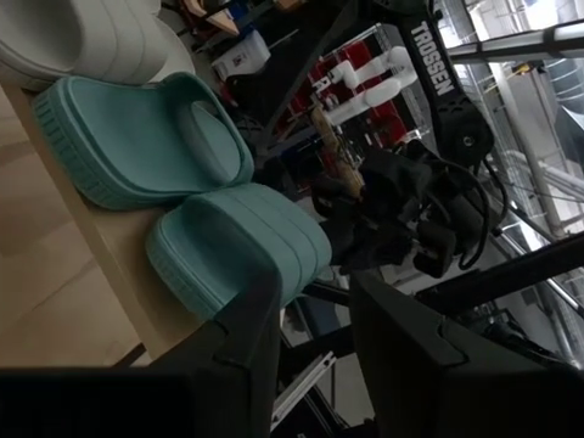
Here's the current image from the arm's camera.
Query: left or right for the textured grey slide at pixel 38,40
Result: Left
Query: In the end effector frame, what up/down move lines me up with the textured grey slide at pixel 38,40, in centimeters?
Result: 7.6 cm up
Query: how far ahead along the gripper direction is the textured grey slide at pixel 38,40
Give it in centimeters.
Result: 13.7 cm
